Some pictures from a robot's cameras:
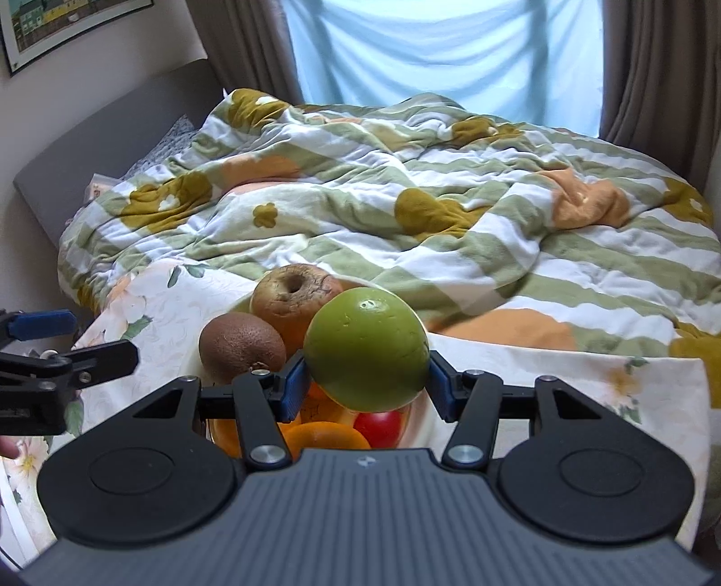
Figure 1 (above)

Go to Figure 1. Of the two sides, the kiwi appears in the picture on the left.
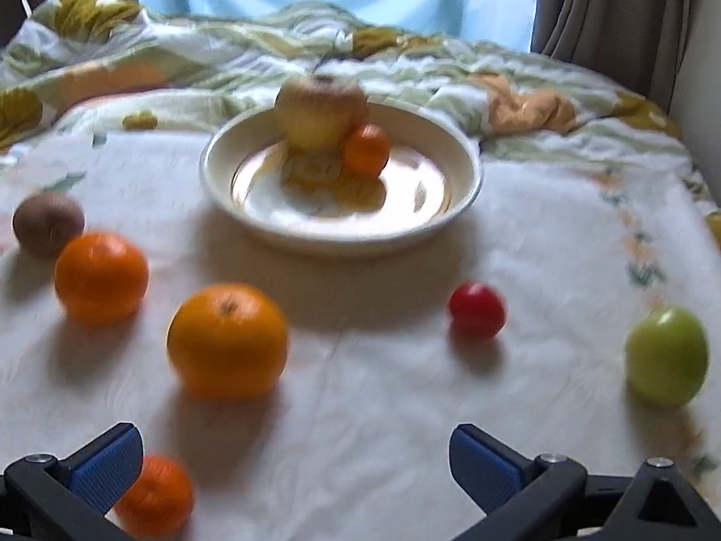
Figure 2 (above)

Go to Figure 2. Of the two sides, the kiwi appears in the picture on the left.
